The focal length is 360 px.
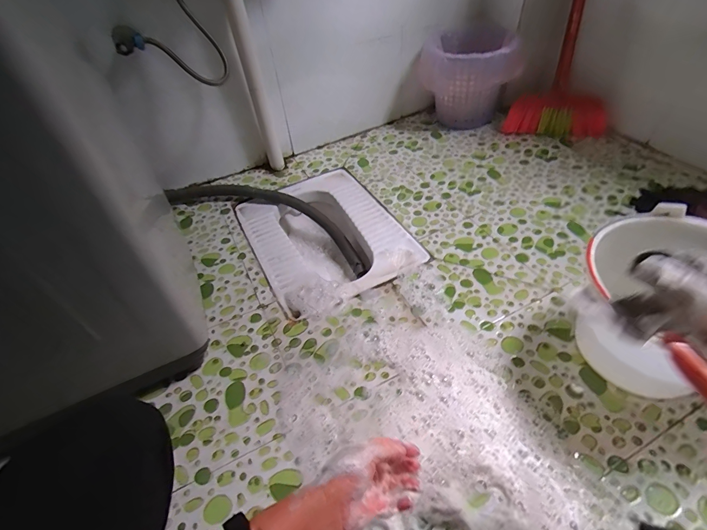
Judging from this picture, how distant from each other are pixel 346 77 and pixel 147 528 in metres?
1.30

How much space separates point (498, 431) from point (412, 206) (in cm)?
63.3

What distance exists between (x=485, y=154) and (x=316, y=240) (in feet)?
2.03

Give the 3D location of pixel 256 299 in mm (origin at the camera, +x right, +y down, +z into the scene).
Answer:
(-230, 81, 858)

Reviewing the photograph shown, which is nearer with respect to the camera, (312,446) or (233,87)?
(312,446)

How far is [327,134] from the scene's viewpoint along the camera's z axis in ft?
4.33

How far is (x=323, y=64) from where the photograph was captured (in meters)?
1.20

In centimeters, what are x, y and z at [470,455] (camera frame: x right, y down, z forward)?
(18.9, 30.7, 58.5)

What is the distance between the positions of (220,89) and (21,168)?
800 millimetres

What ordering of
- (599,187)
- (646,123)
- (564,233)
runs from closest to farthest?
(564,233)
(599,187)
(646,123)

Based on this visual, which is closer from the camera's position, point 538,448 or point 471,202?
point 538,448

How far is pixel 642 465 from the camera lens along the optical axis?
1.856 ft

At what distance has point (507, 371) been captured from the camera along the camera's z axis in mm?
687

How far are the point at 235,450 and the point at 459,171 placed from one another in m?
0.96

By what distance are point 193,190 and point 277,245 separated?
1.266 ft

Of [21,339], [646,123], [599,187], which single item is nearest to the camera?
[21,339]

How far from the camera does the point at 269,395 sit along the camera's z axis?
692 mm

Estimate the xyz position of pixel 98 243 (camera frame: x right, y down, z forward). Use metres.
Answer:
(-0.367, -0.032, 0.521)

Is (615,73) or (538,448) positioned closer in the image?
(538,448)

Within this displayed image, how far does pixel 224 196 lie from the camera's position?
1133 millimetres

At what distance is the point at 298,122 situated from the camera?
48.91 inches

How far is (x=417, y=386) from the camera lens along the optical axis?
0.68m

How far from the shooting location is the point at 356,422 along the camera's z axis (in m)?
0.65
